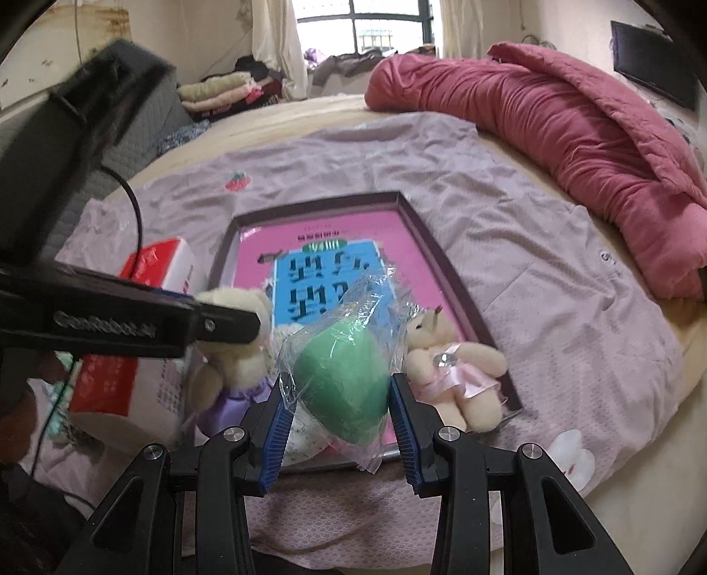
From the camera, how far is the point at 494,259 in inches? 11.1
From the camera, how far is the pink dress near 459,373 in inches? 6.0
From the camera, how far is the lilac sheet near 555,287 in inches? 9.5
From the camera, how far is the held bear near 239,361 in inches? 5.7
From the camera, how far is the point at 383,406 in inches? 4.2
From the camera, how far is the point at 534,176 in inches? 19.4
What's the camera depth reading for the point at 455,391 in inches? 5.7
